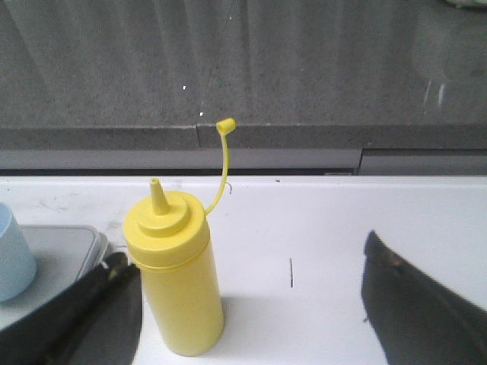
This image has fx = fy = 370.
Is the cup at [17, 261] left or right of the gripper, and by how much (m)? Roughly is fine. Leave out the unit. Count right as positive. -0.21
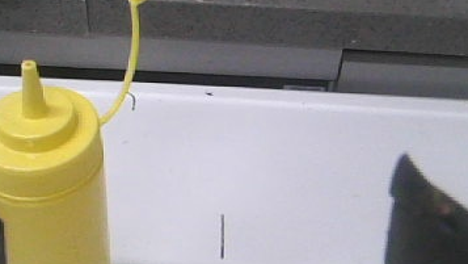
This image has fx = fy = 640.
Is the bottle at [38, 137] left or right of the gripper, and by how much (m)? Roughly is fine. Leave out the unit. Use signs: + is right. -0.07
